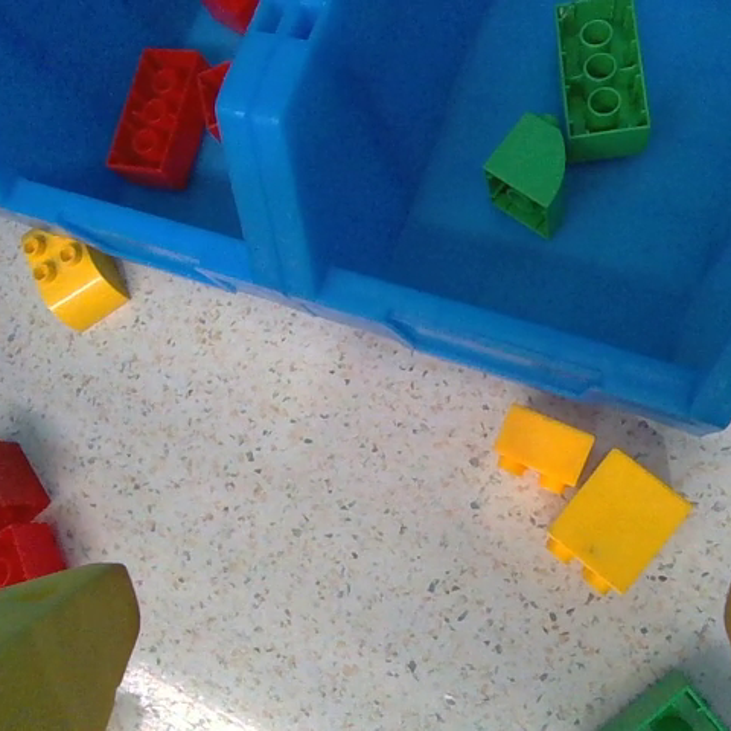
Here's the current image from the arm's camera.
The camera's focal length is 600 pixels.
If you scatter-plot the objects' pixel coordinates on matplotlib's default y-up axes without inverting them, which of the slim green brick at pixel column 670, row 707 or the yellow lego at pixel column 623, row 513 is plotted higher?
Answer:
the slim green brick
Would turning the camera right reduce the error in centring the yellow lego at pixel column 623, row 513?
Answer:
yes
